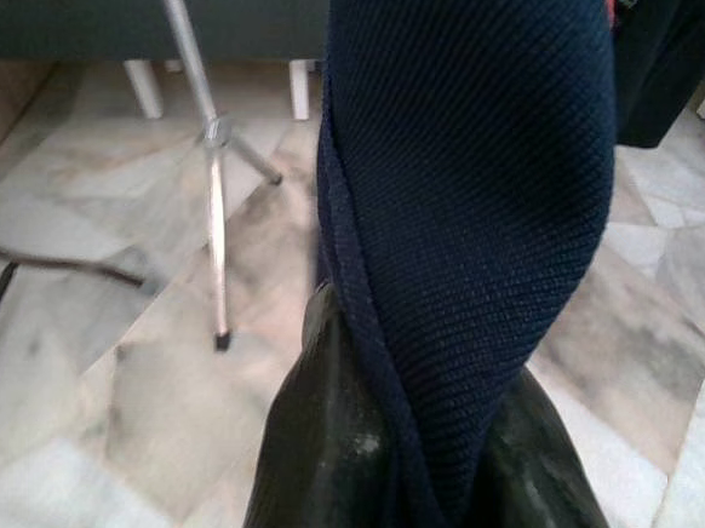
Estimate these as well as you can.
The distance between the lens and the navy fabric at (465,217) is 6.0cm.
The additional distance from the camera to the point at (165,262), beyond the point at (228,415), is 19.4cm.
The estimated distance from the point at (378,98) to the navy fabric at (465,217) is 2.0cm.
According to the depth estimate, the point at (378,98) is 6.5cm from the camera.
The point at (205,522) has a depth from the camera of 68.7cm.
